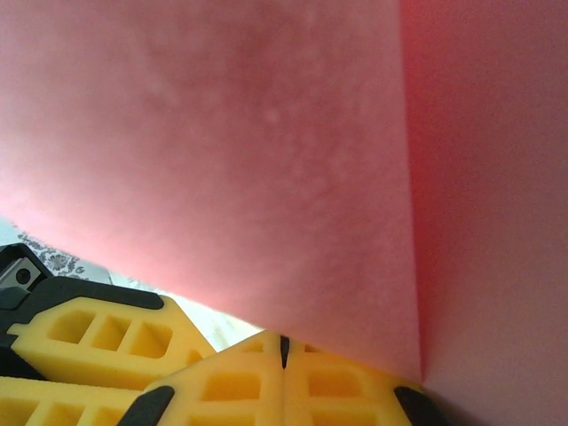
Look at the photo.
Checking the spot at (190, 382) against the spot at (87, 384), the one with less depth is the spot at (190, 382).
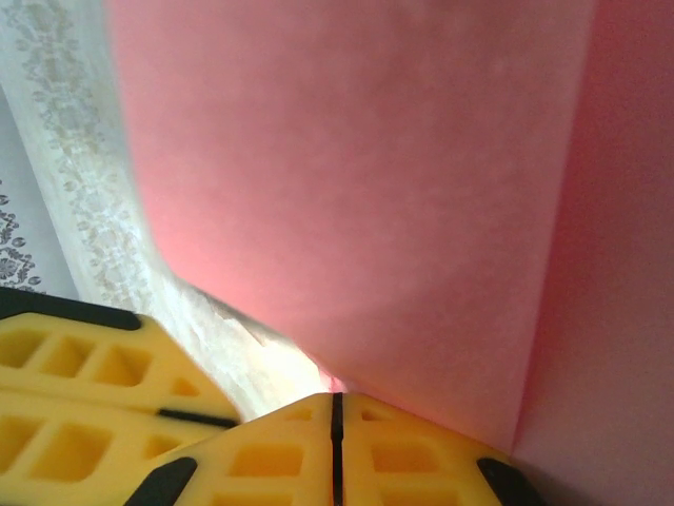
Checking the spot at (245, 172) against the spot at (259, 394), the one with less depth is the spot at (245, 172).
